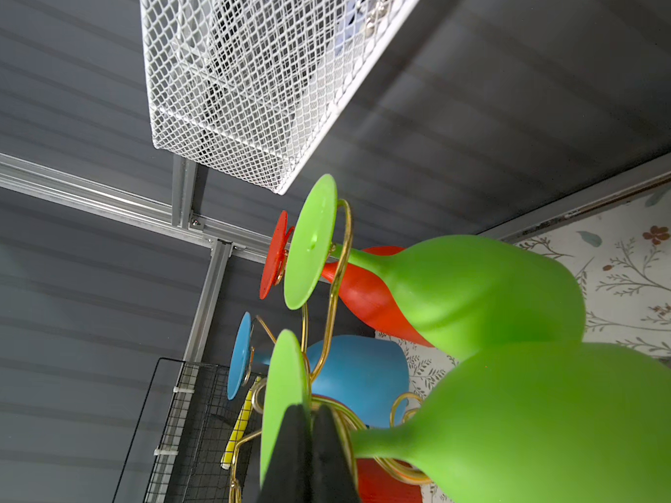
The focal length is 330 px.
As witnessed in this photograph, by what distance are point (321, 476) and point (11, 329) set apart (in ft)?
2.25

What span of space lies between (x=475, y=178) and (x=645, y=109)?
0.539 feet

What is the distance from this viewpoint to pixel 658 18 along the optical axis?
25.5 cm

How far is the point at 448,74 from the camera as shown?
0.31m

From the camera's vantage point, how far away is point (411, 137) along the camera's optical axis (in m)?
0.39

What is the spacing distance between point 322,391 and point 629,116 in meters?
0.39

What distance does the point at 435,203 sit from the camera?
0.52 metres

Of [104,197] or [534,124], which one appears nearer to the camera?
[534,124]

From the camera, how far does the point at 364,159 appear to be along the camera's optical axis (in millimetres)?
436

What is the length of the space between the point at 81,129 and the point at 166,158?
0.385ft

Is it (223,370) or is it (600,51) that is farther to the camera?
(223,370)

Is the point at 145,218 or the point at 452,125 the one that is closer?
the point at 452,125

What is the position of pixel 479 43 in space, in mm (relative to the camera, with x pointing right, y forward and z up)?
(120, 282, 165)

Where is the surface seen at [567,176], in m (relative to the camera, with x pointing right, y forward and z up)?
(0.283, 0.427, 0.088)

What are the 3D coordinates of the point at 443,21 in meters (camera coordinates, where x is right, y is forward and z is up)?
(0.087, 0.267, 0.175)

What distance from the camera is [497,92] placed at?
325 mm

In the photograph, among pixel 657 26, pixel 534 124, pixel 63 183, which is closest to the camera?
pixel 657 26

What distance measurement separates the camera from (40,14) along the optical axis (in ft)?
0.94

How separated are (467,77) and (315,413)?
32.2 centimetres

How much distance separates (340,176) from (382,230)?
0.569ft

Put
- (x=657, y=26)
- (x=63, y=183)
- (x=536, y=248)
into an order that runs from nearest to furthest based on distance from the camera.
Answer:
(x=657, y=26) → (x=536, y=248) → (x=63, y=183)

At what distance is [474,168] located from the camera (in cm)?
43.0

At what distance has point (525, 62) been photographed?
0.29 m
